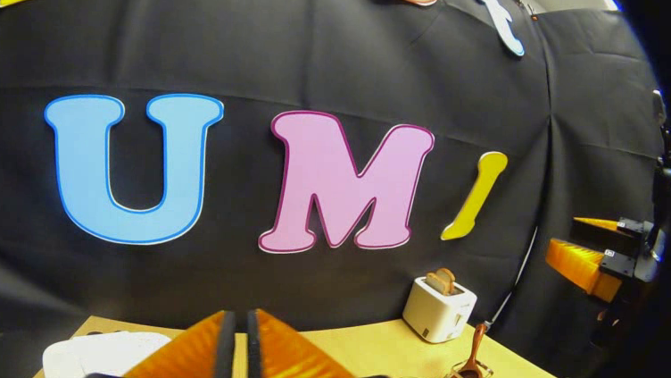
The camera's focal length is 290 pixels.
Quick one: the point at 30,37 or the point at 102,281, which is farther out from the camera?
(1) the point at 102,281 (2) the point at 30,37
1
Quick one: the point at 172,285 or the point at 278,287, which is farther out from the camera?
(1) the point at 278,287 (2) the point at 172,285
1
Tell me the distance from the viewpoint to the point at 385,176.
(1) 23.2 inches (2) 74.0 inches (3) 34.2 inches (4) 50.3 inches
1
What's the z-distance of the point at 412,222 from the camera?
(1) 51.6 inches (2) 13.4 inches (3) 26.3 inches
3
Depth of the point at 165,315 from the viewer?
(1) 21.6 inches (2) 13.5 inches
1
